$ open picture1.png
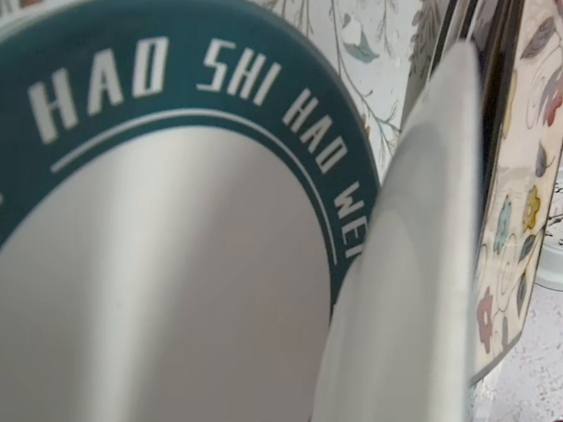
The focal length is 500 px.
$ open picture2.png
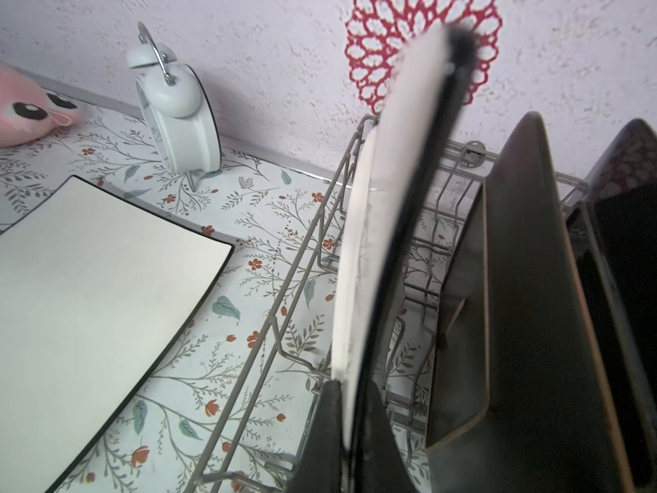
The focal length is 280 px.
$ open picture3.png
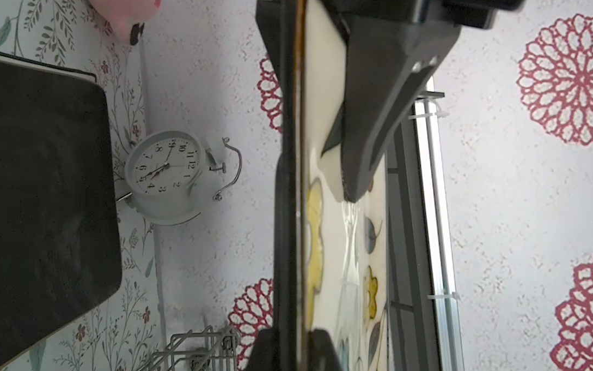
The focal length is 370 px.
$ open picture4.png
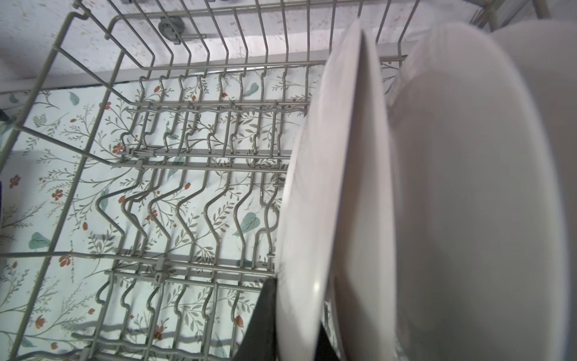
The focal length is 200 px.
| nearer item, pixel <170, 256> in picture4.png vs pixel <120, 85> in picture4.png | pixel <170, 256> in picture4.png |
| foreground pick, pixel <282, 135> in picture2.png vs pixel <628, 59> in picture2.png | pixel <628, 59> in picture2.png |
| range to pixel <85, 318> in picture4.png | 21 centimeters |
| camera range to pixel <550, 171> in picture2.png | 12 centimeters |
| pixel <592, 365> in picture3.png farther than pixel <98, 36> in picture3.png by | 9 centimeters |
